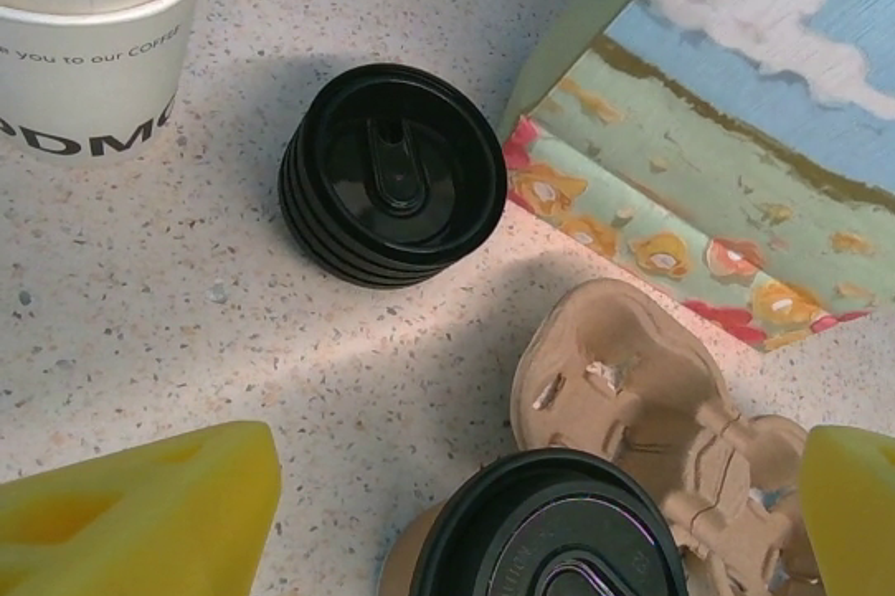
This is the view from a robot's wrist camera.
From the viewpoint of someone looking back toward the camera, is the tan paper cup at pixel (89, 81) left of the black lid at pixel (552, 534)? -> No.
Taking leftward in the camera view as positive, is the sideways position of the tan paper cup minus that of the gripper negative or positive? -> Positive.
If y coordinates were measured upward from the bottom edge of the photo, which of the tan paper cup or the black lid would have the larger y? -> The tan paper cup.
